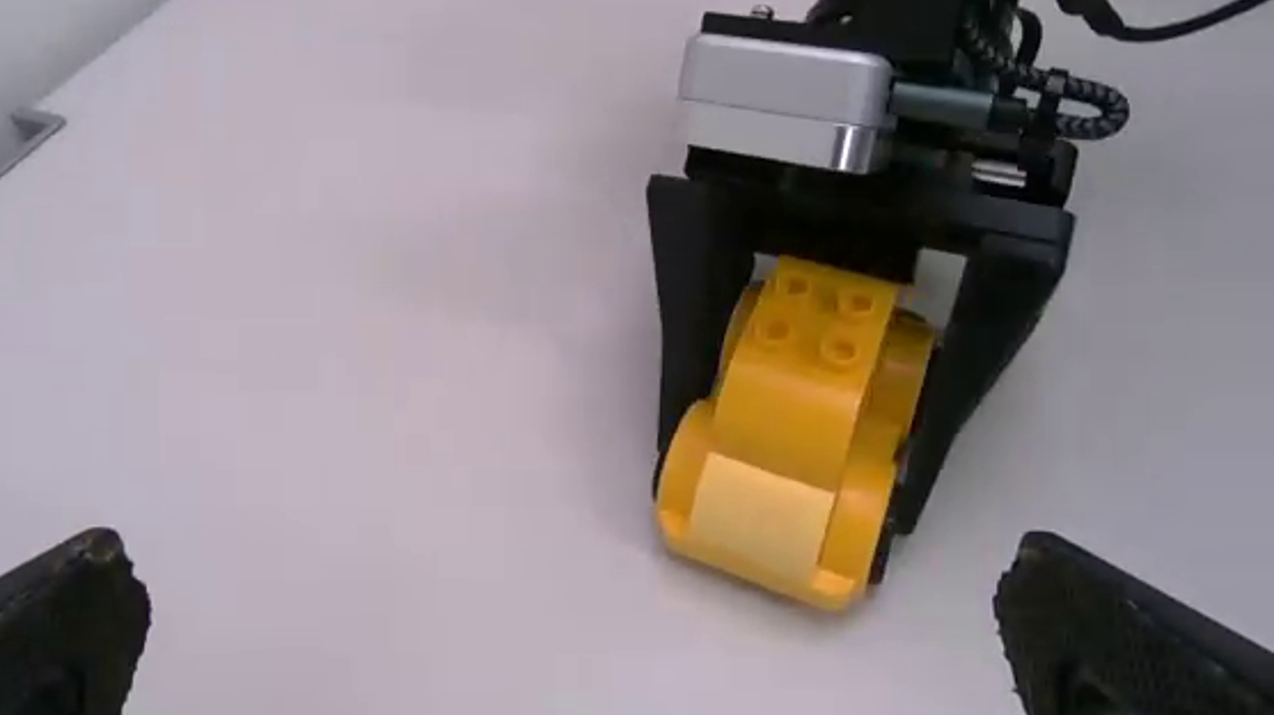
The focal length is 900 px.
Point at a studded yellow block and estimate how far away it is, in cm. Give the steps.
Position in the image: (777, 480)
Edge pixels: (750, 580), (835, 271)
Span in the image = √((835 - 750)² + (580 - 271)²) = 320 px
Actual span ≈ 8.0 cm
Depth = focal length × actual span / span in the image = 900 × 8.0 / 320 = 22.5 cm
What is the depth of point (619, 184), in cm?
35.1
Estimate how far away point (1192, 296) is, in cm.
28.1
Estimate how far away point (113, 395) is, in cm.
31.0
